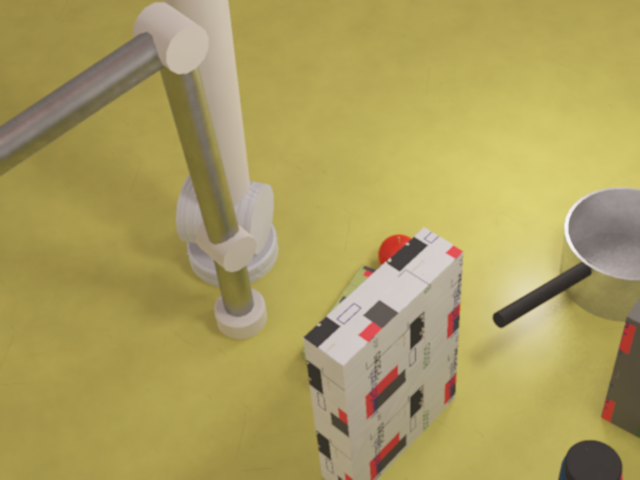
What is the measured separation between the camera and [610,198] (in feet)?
4.817

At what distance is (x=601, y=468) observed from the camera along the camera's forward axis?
3.701 feet

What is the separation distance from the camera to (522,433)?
51.75 inches

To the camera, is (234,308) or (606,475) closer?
(606,475)

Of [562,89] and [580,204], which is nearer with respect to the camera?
[580,204]

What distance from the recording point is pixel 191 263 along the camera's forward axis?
4.977 feet

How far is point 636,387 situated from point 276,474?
45.7 cm

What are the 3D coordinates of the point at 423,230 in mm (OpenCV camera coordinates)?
(117, -11, 1155)

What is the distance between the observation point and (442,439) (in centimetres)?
131.7

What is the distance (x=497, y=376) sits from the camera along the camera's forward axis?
1.374 meters

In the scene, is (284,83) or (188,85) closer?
(188,85)

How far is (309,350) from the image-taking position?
3.538 feet

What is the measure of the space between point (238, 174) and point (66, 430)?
412 mm

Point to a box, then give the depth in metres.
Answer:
[386, 359], 1.119 metres

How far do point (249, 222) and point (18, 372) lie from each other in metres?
0.386

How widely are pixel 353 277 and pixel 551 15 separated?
72.3 cm

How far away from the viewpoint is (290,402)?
136.9 centimetres

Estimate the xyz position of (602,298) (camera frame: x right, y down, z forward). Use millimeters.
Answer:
(384, 80, 1394)
